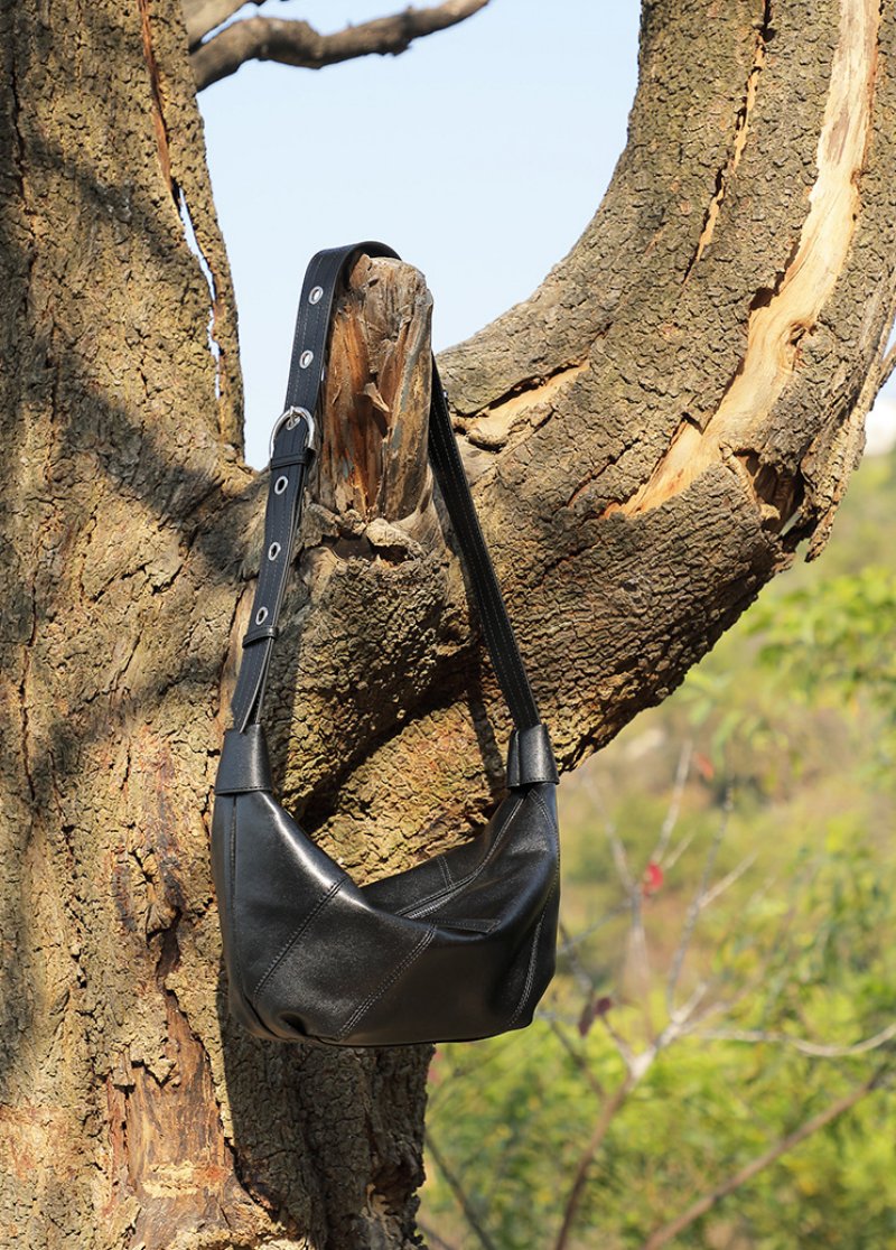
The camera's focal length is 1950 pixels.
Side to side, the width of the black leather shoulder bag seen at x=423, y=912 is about 26 centimetres.
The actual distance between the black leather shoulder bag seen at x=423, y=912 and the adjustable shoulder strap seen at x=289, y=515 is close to 33 centimetres.
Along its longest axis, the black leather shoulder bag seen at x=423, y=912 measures 60 centimetres.
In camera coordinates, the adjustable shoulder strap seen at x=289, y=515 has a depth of 153 centimetres.
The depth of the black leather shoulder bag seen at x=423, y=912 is 155 centimetres.
